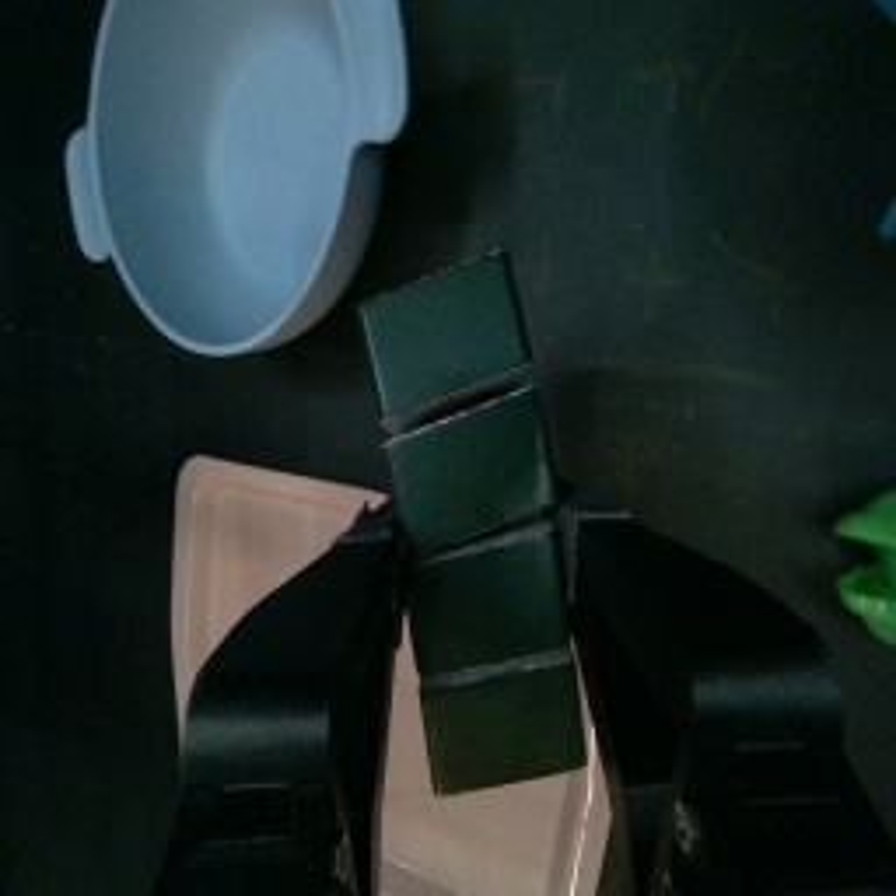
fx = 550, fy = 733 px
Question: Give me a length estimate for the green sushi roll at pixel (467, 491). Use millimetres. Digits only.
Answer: 33

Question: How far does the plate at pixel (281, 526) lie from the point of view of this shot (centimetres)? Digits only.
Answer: 24.2

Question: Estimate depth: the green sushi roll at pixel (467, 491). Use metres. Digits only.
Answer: 0.120

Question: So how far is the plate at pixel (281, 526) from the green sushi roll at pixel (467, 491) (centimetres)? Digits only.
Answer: 14.6

